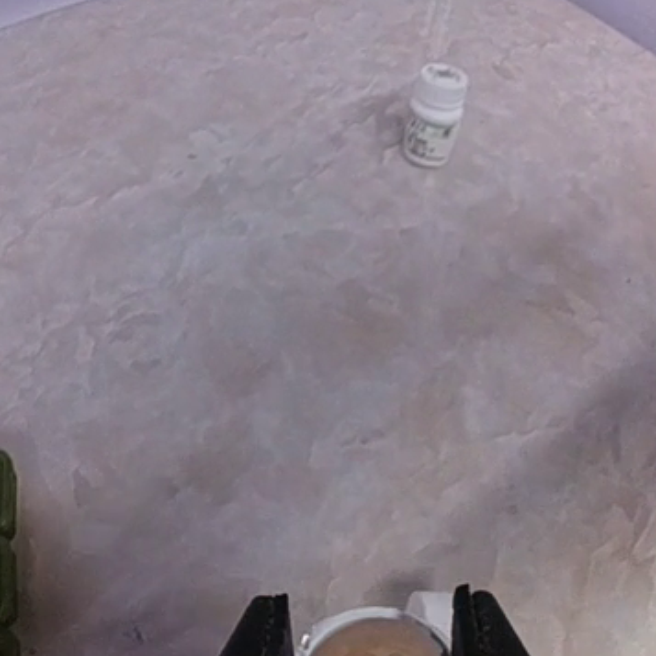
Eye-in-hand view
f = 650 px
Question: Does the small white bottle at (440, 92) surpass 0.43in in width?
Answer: Yes

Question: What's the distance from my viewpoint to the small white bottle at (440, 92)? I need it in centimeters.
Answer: About 31.6cm from the camera.

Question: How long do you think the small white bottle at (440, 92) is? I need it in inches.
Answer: Looks like 2.2in.

